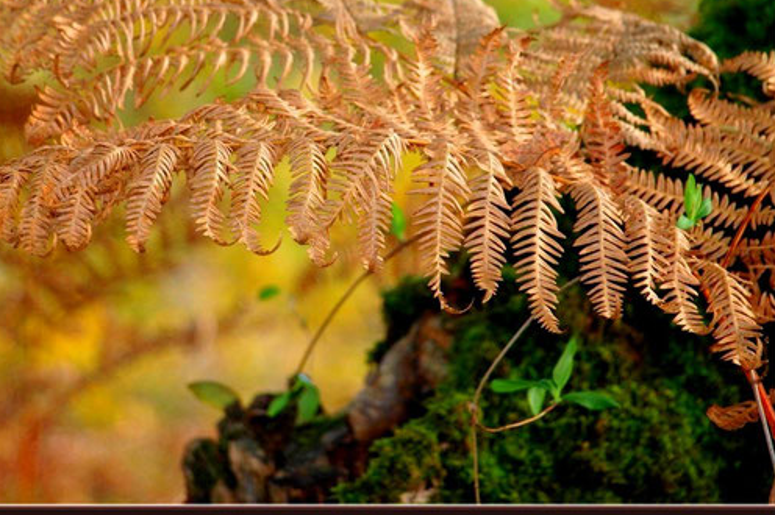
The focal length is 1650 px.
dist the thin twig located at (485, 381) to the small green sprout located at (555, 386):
4.5 centimeters.
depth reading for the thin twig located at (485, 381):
81.8 centimeters.
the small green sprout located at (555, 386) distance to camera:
78.5 centimeters.
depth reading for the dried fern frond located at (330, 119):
71.4 centimeters.
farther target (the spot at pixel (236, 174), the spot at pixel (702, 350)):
The spot at pixel (702, 350).
